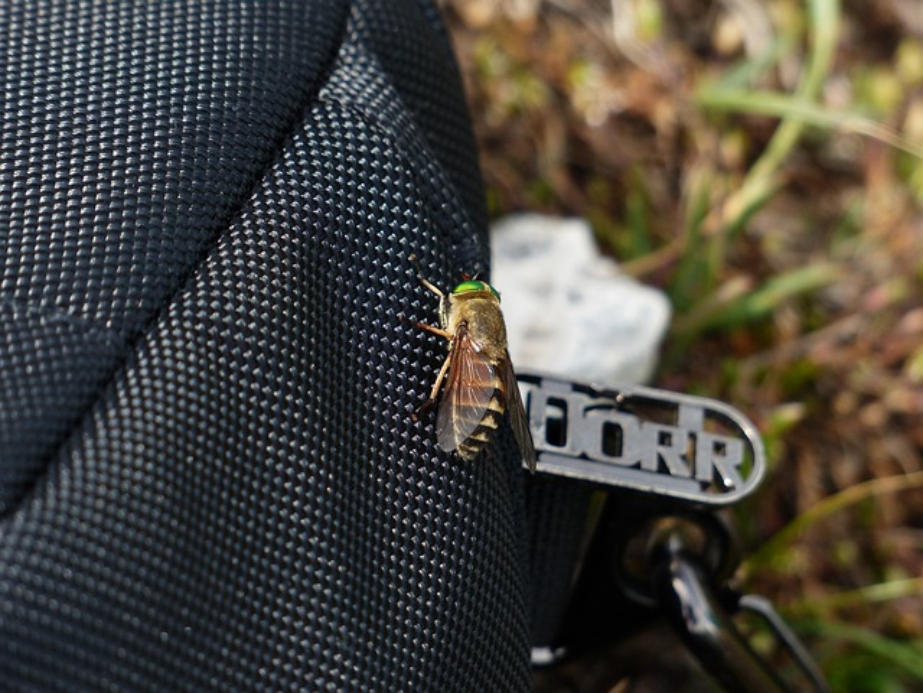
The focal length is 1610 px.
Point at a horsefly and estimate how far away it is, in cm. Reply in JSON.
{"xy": [475, 373], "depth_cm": 14.9}
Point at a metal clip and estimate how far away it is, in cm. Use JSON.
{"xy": [643, 441], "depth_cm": 15.8}
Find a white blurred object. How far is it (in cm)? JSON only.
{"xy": [573, 303], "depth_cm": 22.8}
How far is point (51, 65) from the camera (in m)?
0.145
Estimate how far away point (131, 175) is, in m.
0.138
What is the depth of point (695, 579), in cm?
16.7
